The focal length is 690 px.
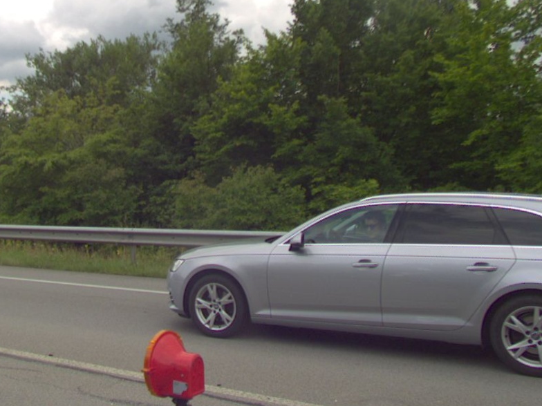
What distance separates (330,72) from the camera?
18.8 meters

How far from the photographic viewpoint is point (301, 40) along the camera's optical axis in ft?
60.2

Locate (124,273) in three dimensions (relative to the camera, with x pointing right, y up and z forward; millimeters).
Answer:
(-2596, -1220, 12063)

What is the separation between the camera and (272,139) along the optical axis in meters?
18.6

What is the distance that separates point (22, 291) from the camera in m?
10.1

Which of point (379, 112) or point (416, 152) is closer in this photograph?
point (416, 152)

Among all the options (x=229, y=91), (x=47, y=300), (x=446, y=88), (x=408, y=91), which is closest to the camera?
(x=47, y=300)

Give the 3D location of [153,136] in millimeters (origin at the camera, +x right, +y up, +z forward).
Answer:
(-3723, 2060, 21719)

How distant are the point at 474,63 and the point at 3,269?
11440 millimetres

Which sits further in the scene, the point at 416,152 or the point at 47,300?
the point at 416,152

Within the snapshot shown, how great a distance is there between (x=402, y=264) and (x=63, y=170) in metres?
15.0

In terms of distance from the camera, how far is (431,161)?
1868 cm

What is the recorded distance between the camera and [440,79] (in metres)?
15.8

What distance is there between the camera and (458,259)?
242 inches

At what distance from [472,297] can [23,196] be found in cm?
1716

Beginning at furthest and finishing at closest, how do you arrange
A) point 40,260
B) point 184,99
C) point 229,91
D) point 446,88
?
point 184,99, point 229,91, point 446,88, point 40,260

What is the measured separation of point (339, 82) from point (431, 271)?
13.5 m

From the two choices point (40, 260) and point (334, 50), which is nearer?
point (40, 260)

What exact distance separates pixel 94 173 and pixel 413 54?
8.39m

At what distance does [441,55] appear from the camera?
16.3m

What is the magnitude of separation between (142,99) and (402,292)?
19570mm

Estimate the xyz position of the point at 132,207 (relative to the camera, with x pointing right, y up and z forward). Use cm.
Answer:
(-374, -13, 1848)

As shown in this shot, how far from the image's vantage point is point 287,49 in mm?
17763
